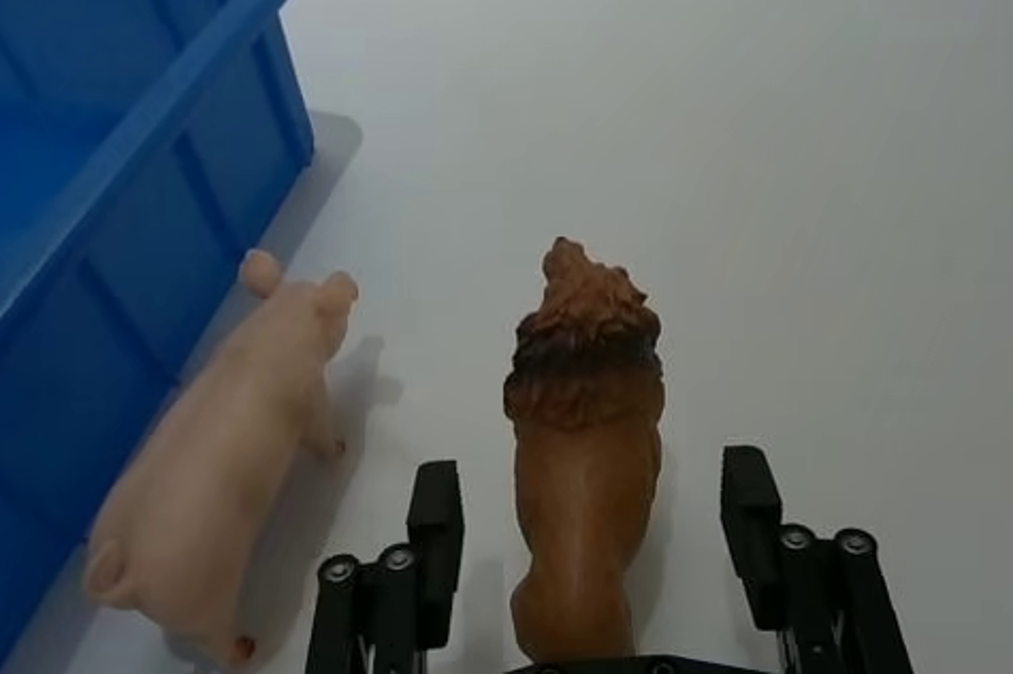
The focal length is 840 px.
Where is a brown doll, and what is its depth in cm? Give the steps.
Location: (585, 397)
Edges: (515, 450), (660, 450)
Span in the image = 660 - 515 = 145 px
True span ≈ 2.8 cm
Depth = focal length · true span / span in the image = 840 · 2.8 / 145 = 16.2 cm
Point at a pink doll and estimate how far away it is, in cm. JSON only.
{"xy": [229, 470], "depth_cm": 17.1}
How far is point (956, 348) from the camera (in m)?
0.245
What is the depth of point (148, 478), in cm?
16.6
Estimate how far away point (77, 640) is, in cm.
19.4
